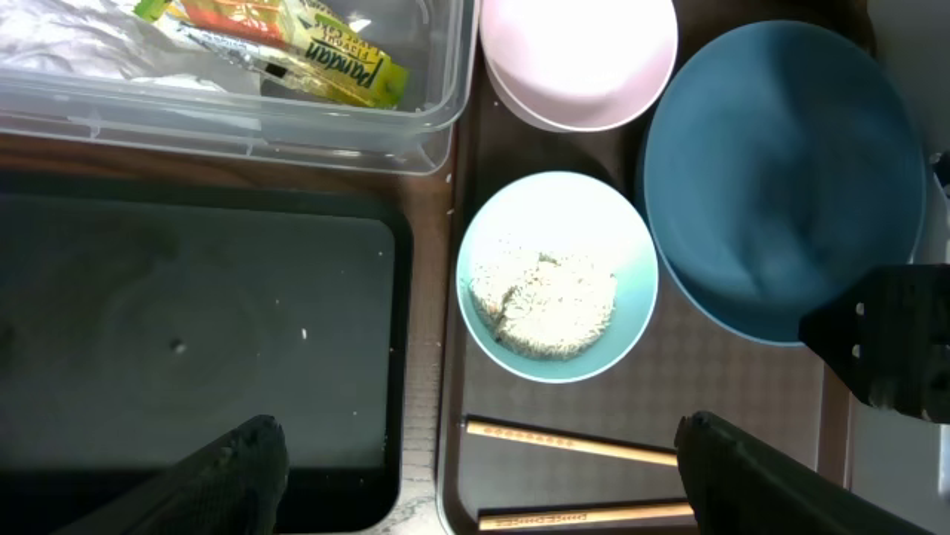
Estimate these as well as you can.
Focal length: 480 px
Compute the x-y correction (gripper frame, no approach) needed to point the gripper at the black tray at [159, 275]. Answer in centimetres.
left: 18.8, down: 5.6
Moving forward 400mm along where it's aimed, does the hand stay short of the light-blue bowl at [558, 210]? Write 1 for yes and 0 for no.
0
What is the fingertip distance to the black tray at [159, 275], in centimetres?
26.7
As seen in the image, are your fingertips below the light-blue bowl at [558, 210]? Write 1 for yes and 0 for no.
1
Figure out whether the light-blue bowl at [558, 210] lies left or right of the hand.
right
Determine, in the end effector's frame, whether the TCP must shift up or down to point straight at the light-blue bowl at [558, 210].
down
